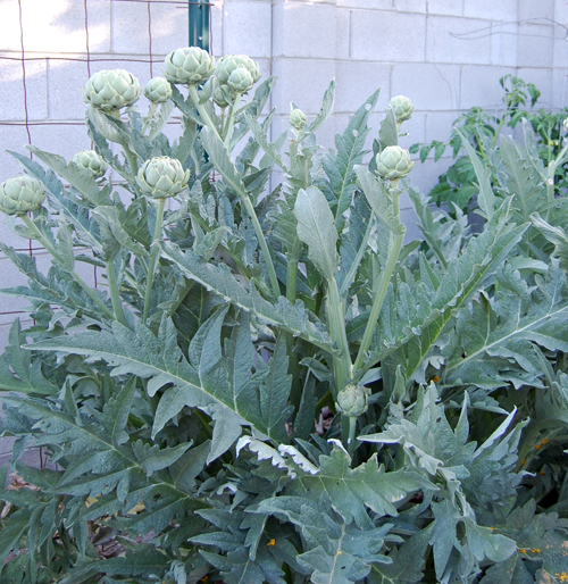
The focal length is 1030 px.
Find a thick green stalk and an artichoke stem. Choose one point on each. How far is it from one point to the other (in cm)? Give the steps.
Thick green stalk: at (383, 286), depth ≈ 189.5 cm
Artichoke stem: at (153, 257), depth ≈ 192.8 cm
Gap in the image plane ≈ 42.8 cm
Depth gap = 192.8 − 189.5 = 3.3 cm
Total distance = √(gap in the image plane² + depth gap²) = √(42.8² + 3.3²) = 42.9 cm
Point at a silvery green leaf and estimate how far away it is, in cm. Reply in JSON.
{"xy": [249, 298], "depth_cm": 187.1}
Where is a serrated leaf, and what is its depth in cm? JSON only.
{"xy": [317, 230], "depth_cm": 184.0}
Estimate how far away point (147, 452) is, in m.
1.961
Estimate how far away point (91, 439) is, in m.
1.953
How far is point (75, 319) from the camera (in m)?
2.036
